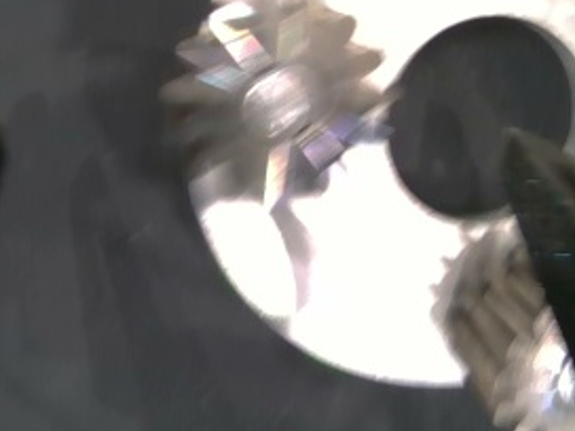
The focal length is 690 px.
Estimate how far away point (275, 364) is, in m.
0.182
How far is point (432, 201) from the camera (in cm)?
17.0
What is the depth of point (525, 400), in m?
0.147
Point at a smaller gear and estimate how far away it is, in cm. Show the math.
Pixel: (271, 100)
Edge pixels: (210, 20), (330, 164)
Apparent size = sqrt((330 - 210)**2 + (164 - 20)**2) = 187 px
Physical size ~ 3.9 cm
Depth = focal length * physical size / apparent size = 690 * 3.9 / 187 = 14.4 cm
